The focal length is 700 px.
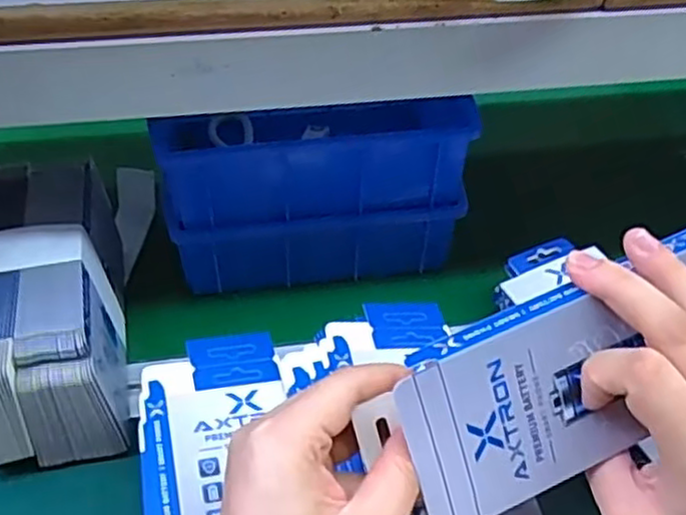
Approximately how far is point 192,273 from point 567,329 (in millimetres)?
269

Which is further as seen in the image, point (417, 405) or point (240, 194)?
point (240, 194)

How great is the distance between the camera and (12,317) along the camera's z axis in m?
0.356

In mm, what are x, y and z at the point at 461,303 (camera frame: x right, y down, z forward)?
(90, 35, 536)

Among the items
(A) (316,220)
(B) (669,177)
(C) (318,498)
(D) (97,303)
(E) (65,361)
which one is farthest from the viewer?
(B) (669,177)

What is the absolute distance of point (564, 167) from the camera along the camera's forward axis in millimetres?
913

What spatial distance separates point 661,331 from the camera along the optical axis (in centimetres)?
26.8

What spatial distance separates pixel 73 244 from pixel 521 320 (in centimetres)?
25.0

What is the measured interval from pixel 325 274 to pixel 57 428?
0.201 metres

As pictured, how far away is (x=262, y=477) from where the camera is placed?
9.71 inches

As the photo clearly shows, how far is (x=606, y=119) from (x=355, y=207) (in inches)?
21.25

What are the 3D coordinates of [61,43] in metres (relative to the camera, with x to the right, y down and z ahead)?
(-0.120, -0.091, 0.300)

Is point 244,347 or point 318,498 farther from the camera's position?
point 244,347

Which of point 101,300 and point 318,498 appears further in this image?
point 101,300

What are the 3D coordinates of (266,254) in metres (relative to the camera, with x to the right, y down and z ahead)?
(-0.051, -0.002, 0.468)

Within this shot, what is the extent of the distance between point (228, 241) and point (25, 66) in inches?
7.11

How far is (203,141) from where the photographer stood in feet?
1.647

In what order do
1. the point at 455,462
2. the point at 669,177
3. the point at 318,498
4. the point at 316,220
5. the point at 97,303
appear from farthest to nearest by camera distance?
the point at 669,177 > the point at 316,220 > the point at 97,303 > the point at 455,462 > the point at 318,498

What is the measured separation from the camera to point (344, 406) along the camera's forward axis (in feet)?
0.876

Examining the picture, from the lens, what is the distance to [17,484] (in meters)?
0.387

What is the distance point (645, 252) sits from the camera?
0.935ft

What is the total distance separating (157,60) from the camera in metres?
0.309

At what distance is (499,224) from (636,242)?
2.239 feet
